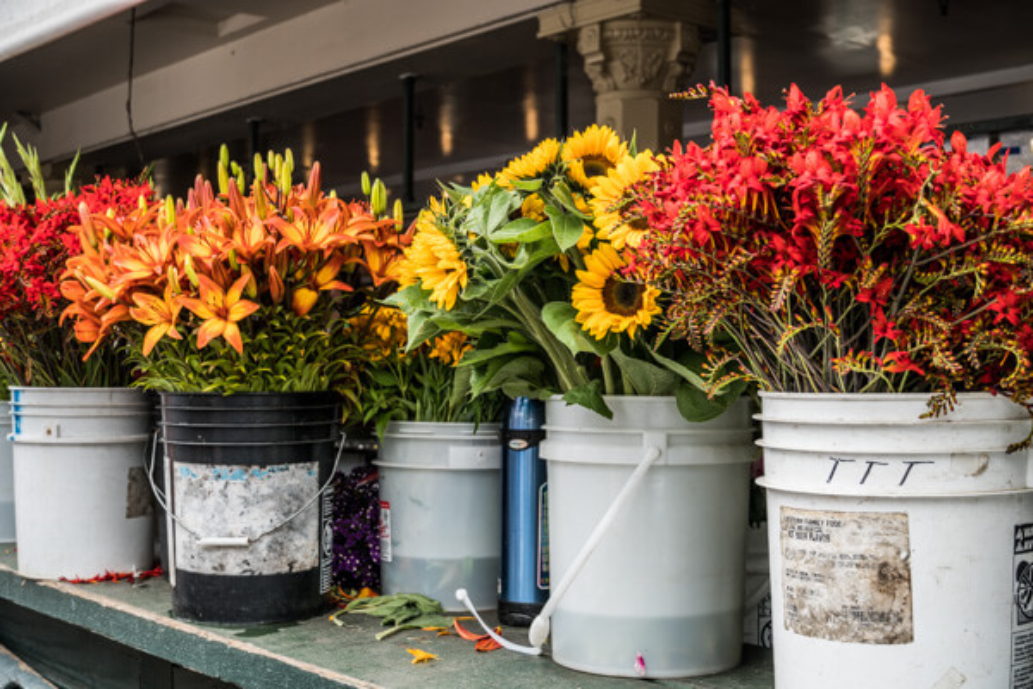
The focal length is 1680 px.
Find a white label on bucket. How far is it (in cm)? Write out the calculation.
Pixel: (247, 517)
Edge pixels: (176, 512), (319, 522)
Apparent span = √((319 − 176)² + (522 − 512)²) = 143 px
Physical span ≈ 22.2 cm
Distance = focal length × physical span / apparent span = 1680 × 22.2 / 143 = 260.8 cm
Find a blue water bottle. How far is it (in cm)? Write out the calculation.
Pixel: (524, 517)
Edge pixels: (522, 626), (525, 398)
Apparent span = √((525 − 522)² + (626 − 398)²) = 228 px
Physical span ≈ 34.0 cm
Distance = focal length × physical span / apparent span = 1680 × 34.0 / 228 = 250.5 cm
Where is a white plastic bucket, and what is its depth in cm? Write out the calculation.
Pixel: (648, 538)
Edge pixels: (644, 400), (655, 676)
Apparent span = √((655 − 644)² + (676 − 400)²) = 276 px
Physical span ≈ 37.1 cm
Distance = focal length × physical span / apparent span = 1680 × 37.1 / 276 = 225.8 cm
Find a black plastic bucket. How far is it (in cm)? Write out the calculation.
Pixel: (248, 503)
Edge pixels: (247, 622), (250, 393)
Apparent span = √((250 − 247)² + (622 − 393)²) = 229 px
Physical span ≈ 35.5 cm
Distance = focal length × physical span / apparent span = 1680 × 35.5 / 229 = 260.4 cm
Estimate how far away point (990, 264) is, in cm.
192.8
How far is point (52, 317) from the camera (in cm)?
308.4
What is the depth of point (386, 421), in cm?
271.4
